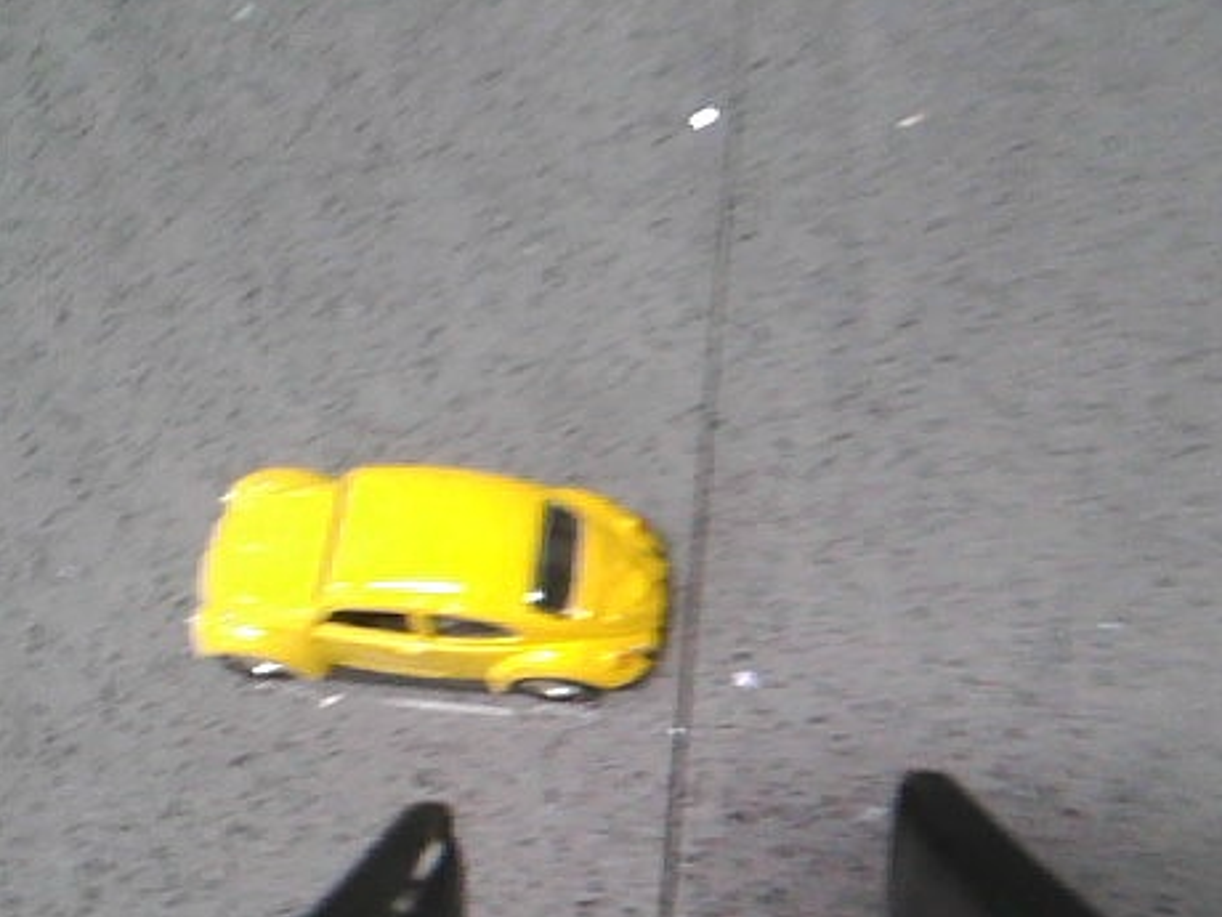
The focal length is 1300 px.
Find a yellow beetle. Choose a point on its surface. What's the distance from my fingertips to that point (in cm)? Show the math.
Where the fingertips would meet: pixel (697, 889), depth ≈ 11.7 cm
Yellow beetle: pixel (498, 580), depth ≈ 27.8 cm
Forward = object depth - fingertip depth = 27.8 - 11.7 = 16.1 cm
Right of the fingertips ≈ -3.8 cm
Down from the fingertips ≈ -2.1 cm
Distance = √(forward² + right² + down²) = √(16.1² + (-3.8)² + (-2.1)²) = 16.7 cm
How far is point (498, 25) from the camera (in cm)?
40.2
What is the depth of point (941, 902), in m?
0.11
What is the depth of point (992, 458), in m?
0.32
